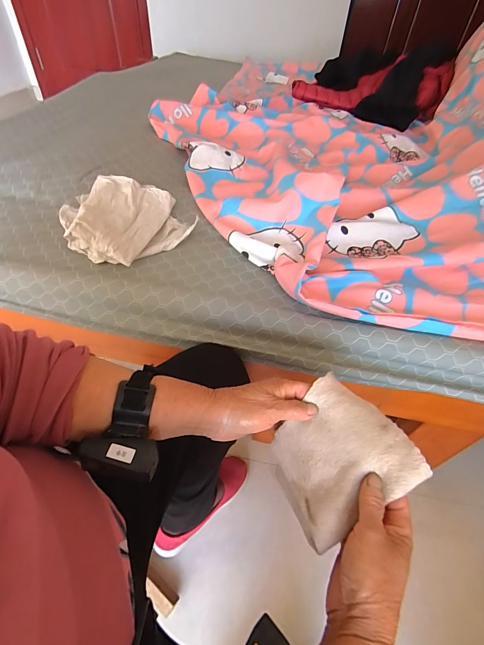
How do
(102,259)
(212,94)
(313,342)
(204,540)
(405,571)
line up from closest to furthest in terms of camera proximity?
(405,571) < (313,342) < (102,259) < (204,540) < (212,94)

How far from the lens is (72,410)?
1.029 ft

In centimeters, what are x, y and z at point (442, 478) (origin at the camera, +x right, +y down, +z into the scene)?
(49.8, 38.6, 80.9)

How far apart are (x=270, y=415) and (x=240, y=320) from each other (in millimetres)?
215

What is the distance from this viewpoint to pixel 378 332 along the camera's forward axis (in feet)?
1.680

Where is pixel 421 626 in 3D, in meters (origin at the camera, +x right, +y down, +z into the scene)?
(0.363, 0.615, 0.669)

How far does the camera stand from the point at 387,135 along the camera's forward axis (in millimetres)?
926

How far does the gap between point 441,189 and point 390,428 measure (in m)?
0.587

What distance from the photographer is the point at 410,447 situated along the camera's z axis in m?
0.325

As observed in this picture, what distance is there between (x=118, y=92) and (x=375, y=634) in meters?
1.752

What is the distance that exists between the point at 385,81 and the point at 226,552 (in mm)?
1504

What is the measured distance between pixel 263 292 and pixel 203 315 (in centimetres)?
10.9

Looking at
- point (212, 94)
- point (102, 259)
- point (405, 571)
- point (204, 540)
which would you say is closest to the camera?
point (405, 571)

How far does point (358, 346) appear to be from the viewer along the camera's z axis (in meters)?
0.517

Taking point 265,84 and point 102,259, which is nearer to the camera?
point 102,259

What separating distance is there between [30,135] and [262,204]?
2.476ft

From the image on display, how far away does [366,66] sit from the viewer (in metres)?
1.315

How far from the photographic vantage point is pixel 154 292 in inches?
21.52

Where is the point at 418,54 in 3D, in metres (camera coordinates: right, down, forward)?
(0.598, -0.909, 1.068)

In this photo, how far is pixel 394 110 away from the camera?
3.535 ft

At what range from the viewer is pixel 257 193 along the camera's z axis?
0.719 meters

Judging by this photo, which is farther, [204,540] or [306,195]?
[204,540]

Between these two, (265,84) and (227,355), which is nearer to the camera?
(227,355)
